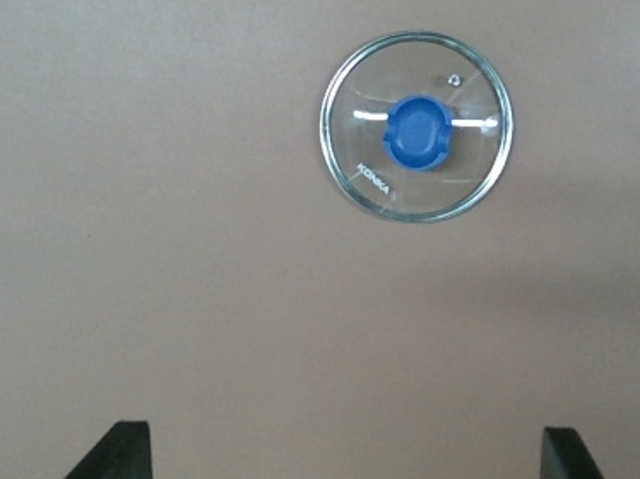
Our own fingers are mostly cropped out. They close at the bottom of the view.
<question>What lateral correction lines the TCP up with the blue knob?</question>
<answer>1.4 in to the right</answer>
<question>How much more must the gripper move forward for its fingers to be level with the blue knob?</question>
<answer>15.5 in</answer>
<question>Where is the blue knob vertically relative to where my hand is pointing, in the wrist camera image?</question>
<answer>4.1 in up</answer>
